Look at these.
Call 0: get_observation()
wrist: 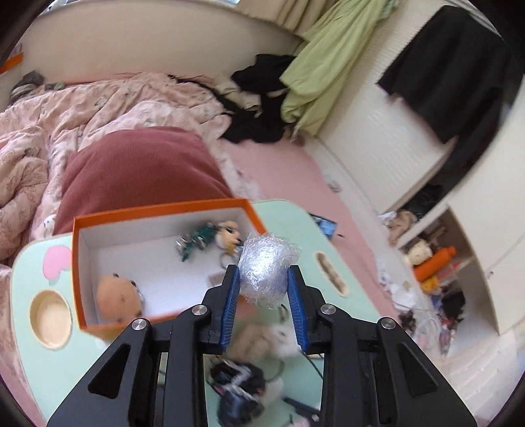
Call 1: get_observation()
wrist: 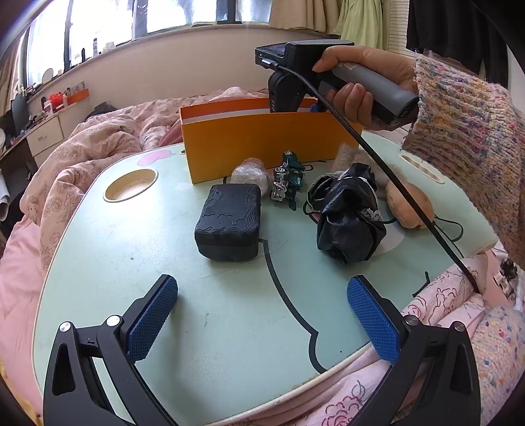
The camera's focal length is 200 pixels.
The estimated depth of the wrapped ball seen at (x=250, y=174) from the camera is 17.7 cm.
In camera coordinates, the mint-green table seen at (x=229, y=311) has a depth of 11.3 cm.
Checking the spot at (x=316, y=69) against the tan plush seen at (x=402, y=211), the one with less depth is the spot at (x=316, y=69).
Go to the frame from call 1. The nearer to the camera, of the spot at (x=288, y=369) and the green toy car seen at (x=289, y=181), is the spot at (x=288, y=369).
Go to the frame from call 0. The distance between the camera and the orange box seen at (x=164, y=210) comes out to 23.1 cm.
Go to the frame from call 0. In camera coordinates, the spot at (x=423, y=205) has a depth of 63.7 cm.
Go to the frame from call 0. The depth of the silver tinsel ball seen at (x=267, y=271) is 11.8 cm.
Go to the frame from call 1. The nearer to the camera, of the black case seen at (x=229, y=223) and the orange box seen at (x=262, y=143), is the black case.
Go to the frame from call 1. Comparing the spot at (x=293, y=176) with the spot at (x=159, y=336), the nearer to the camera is the spot at (x=159, y=336).
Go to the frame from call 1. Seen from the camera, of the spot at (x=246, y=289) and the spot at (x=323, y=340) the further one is the spot at (x=246, y=289).
